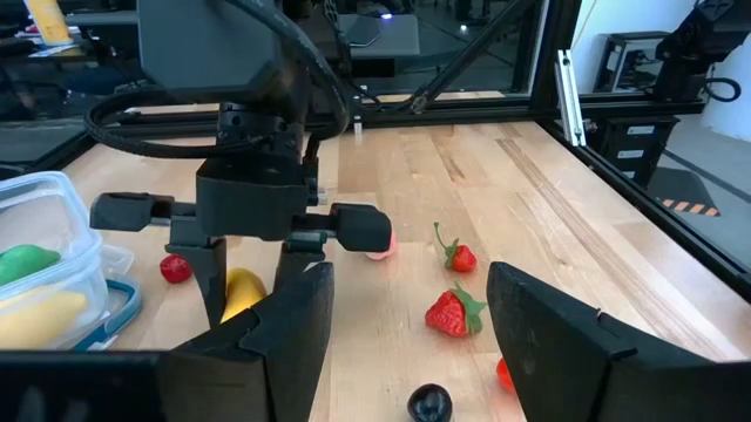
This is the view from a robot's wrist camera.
**Is the strawberry at pixel x=452, y=315 less than 72 mm away from the gripper tips or not?
(A) Yes
(B) No**
(B)

